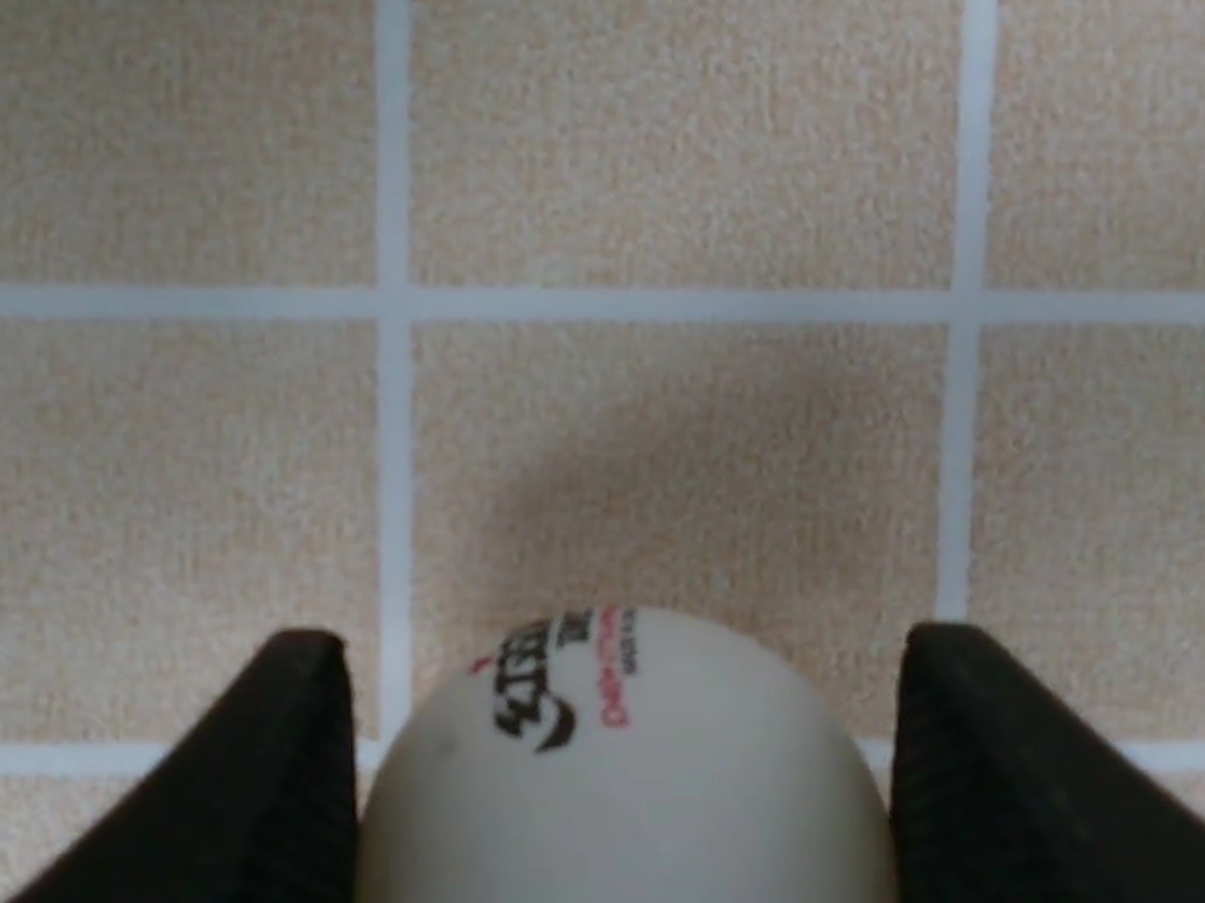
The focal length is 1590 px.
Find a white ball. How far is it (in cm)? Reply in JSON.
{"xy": [623, 795], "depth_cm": 9.8}
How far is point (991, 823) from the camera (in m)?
0.094
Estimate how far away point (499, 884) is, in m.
0.096
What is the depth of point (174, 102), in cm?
13.0
